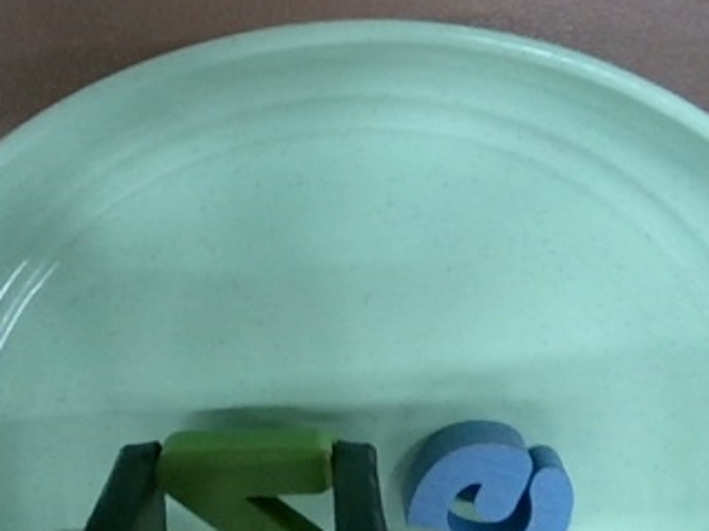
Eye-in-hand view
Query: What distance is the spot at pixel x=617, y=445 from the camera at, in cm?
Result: approximately 17.5cm
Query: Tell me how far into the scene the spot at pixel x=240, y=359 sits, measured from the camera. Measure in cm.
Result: approximately 16.6cm
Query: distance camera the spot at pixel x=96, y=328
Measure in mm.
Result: approximately 161mm
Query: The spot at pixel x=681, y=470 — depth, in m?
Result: approximately 0.176m
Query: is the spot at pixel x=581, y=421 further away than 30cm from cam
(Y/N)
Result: N
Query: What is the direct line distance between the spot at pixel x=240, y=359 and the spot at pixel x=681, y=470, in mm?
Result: approximately 89mm
